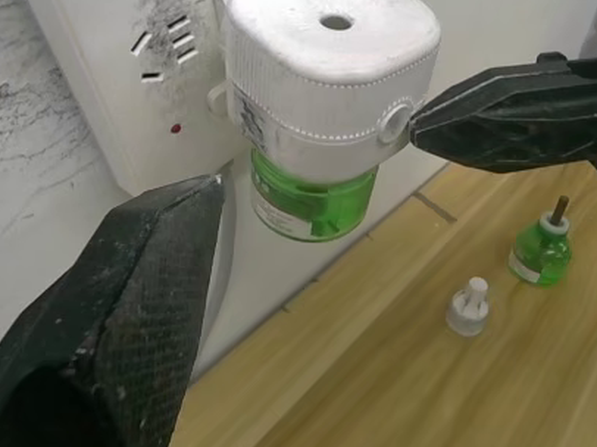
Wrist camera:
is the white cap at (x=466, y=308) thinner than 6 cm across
yes
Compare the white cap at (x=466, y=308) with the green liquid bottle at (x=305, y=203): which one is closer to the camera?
The green liquid bottle, by the look of it.
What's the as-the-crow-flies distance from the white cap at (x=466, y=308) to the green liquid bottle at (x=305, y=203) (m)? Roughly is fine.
Close to 0.24 m.
